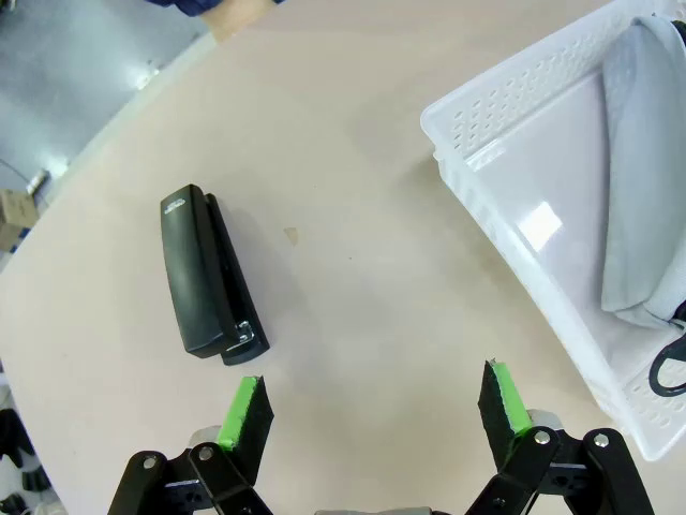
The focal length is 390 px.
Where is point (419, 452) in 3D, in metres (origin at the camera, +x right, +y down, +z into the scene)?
(0.049, 0.121, 0.226)

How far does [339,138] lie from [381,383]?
166 millimetres

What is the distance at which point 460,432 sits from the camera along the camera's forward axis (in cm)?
22.3

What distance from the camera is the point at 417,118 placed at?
25.3 cm

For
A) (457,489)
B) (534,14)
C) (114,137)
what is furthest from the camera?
(114,137)

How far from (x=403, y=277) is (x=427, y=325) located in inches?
1.33

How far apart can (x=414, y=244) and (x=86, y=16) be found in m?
1.511

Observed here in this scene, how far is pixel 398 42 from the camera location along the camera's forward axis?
0.264m

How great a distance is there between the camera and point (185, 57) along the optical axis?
139.1 cm

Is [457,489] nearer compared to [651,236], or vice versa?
[651,236]

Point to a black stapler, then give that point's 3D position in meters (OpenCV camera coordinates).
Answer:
(206,274), at (-0.078, 0.006, 0.214)

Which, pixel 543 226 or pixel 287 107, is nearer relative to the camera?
pixel 543 226

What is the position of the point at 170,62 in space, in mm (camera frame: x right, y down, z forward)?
(-735, -857, 1400)

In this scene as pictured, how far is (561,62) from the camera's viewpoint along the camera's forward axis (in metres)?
0.196

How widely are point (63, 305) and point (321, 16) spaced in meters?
0.344

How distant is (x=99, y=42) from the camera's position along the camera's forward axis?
1117 millimetres

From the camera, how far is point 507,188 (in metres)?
0.235

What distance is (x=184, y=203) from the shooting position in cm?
23.5
